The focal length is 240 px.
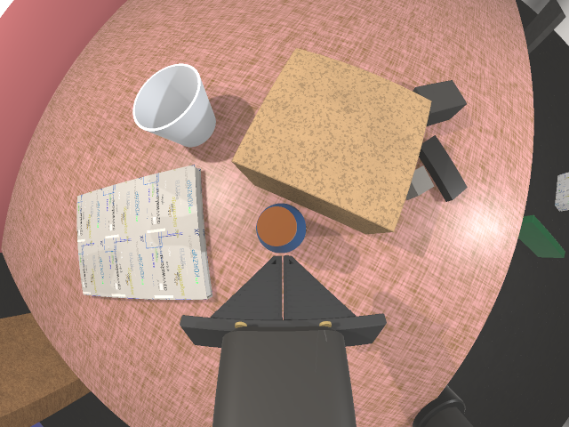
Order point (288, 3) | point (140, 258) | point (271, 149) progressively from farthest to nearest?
point (288, 3) → point (140, 258) → point (271, 149)

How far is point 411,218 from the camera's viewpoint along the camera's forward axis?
269 mm

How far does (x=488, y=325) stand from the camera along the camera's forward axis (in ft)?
3.137

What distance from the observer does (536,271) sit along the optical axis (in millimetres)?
941

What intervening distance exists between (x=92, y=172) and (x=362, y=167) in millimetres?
424

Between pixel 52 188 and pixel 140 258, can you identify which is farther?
pixel 52 188

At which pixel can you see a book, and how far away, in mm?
(145, 238), 278 mm

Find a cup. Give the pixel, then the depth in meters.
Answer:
[172,101], 0.277 meters

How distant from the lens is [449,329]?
246 mm

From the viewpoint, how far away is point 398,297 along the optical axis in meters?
0.260

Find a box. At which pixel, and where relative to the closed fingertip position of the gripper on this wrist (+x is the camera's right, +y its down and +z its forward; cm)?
(336, 141), offset (4.4, -8.6, 5.1)

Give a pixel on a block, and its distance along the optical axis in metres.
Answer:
[419,183], 0.239 metres

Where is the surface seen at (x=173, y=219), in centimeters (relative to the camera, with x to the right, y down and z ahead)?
(-13.8, 0.7, 27.6)

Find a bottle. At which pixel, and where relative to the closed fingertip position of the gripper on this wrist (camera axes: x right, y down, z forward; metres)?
(281,228), offset (-0.001, -0.016, 0.040)

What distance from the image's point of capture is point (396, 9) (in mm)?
305

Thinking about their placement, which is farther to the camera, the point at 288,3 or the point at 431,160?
the point at 288,3

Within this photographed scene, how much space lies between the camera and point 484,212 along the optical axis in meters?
0.258

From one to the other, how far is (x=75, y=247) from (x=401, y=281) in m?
0.520

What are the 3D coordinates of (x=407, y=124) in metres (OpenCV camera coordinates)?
(0.111, -0.079, 0.186)

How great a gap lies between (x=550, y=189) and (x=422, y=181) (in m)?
1.978

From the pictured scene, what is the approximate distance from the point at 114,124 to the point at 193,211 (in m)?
0.249

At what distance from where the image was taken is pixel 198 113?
0.779 feet
